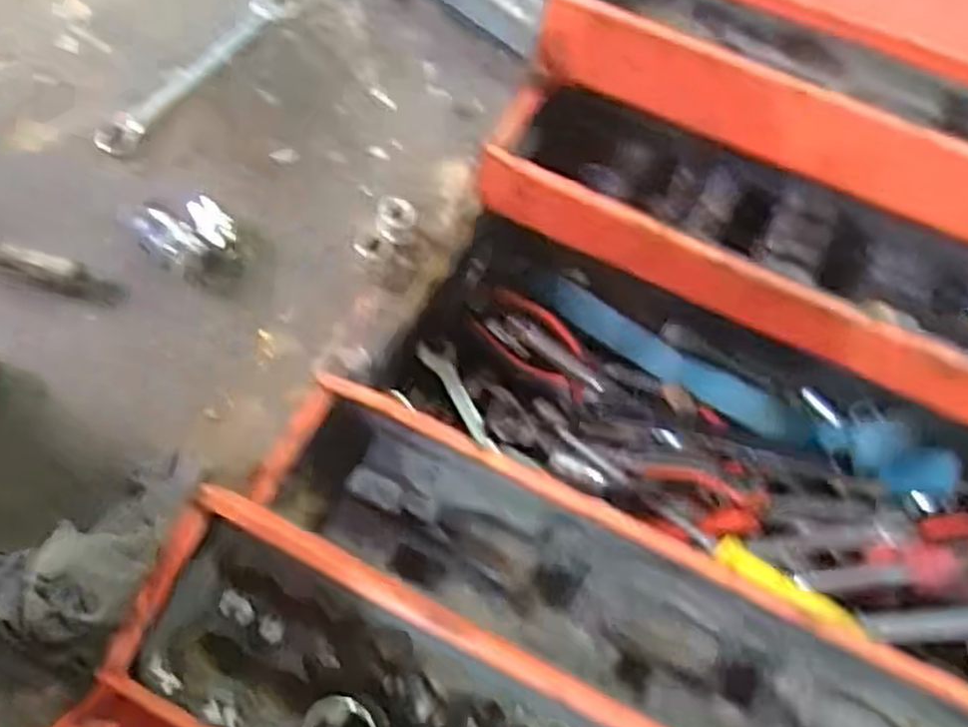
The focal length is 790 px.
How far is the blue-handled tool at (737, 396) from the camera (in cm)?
52.6
